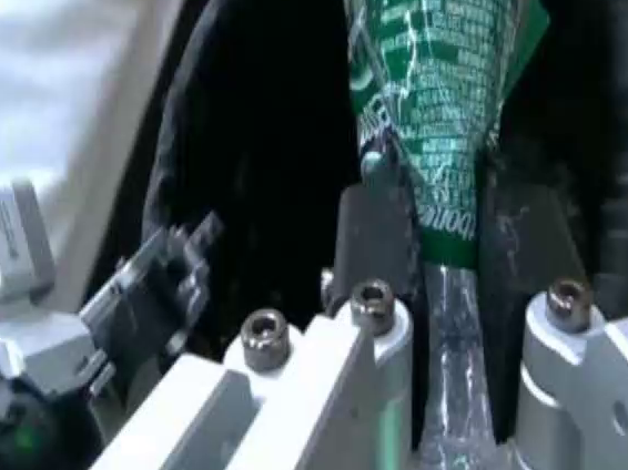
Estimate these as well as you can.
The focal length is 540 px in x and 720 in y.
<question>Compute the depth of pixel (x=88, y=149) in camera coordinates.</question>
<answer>58.3 centimetres</answer>
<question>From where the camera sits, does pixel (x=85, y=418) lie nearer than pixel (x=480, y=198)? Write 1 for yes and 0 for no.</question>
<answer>0</answer>
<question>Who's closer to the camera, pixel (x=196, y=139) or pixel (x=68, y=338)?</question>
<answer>pixel (x=68, y=338)</answer>
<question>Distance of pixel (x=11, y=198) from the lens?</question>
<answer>28.2 centimetres</answer>
